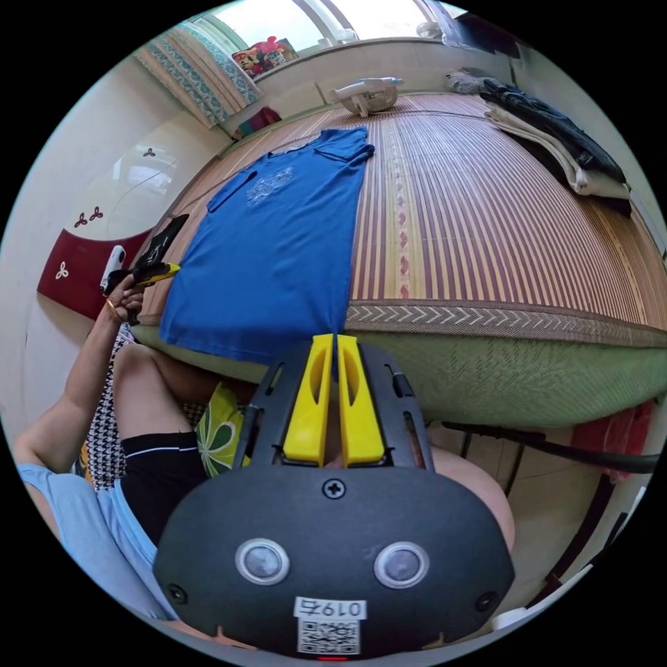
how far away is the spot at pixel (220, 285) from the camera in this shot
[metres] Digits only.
0.422
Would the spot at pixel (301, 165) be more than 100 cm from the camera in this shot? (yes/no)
no
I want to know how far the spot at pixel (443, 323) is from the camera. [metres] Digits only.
0.208
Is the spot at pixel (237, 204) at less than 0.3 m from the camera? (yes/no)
no
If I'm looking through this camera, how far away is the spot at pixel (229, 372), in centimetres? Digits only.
46.0
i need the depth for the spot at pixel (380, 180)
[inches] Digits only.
12.9
